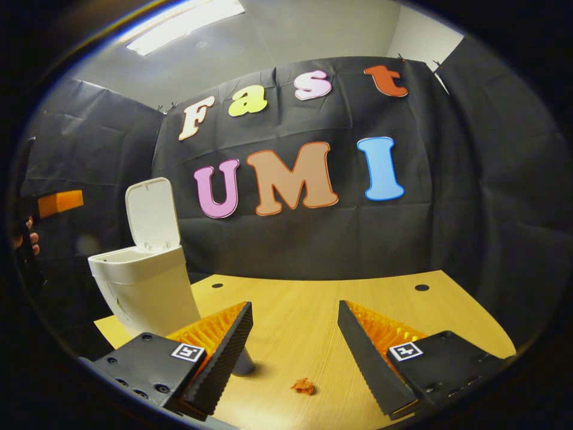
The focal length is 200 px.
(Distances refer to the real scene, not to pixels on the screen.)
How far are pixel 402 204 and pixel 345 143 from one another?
384 millimetres

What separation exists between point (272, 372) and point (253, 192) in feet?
2.598

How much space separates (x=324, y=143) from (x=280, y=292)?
0.733 meters

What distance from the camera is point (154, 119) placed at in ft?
3.455

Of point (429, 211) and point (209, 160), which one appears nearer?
point (429, 211)

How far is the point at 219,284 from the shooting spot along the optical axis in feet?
2.716

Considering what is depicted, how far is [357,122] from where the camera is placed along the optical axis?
77.0cm

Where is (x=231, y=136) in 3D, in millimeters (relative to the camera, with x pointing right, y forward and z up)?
(-278, 907, 458)

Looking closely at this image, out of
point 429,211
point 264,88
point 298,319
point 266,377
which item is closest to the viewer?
point 266,377

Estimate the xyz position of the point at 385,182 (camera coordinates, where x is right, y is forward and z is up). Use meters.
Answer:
(0.412, 0.748, 0.164)

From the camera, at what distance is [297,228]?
2.825 ft

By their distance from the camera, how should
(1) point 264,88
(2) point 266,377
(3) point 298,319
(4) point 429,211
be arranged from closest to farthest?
1. (2) point 266,377
2. (3) point 298,319
3. (4) point 429,211
4. (1) point 264,88

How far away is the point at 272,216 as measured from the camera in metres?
0.885

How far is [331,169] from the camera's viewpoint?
0.811 m

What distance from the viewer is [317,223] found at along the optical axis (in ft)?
2.749

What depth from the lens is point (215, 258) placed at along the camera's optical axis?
0.966 m

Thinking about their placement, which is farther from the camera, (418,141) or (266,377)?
(418,141)

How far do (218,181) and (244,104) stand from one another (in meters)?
0.500

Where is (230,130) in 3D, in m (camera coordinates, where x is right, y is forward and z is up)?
(-0.286, 0.909, 0.501)

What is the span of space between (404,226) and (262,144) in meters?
0.753

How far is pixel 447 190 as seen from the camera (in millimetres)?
650

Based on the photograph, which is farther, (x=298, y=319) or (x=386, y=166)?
(x=386, y=166)

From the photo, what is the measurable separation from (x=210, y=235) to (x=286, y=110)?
2.641 ft
